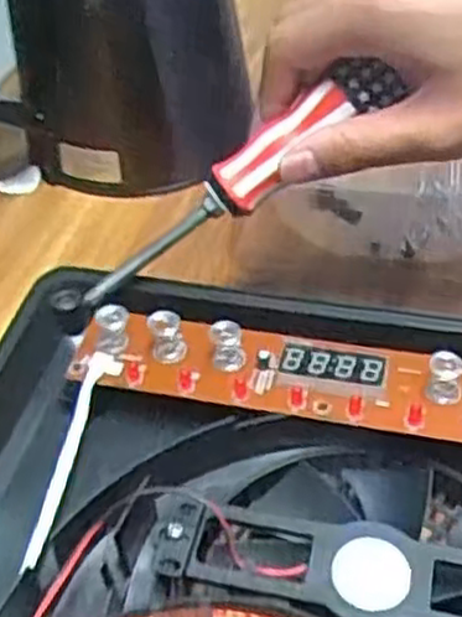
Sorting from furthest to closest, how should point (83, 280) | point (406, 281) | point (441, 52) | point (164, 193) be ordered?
point (164, 193)
point (406, 281)
point (83, 280)
point (441, 52)

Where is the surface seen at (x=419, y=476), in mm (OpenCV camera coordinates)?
(72, 64, 341)

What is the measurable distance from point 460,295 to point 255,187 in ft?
0.485

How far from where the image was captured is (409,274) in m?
0.460

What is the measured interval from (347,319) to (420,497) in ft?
0.253

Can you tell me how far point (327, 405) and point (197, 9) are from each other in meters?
0.312

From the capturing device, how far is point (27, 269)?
484 mm

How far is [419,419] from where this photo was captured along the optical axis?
0.329 meters

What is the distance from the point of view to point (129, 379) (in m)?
0.355

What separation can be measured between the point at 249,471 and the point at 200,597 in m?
0.065

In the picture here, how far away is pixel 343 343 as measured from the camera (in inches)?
14.30

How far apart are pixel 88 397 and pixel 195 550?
8.3 centimetres

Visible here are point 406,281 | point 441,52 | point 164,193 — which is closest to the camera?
point 441,52

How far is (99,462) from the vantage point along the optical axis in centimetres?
35.7

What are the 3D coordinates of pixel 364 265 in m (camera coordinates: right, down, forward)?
(0.071, -0.023, 0.470)

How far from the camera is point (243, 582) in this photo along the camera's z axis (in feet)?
0.966

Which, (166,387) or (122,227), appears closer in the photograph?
(166,387)

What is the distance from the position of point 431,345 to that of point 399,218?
146 mm

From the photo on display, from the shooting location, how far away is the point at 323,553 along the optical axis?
0.992 feet

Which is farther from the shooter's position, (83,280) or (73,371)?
(83,280)

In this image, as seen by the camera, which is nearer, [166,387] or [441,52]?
[441,52]

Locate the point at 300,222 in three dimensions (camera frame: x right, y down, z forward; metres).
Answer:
(0.039, -0.049, 0.497)

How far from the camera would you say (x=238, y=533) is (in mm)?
310
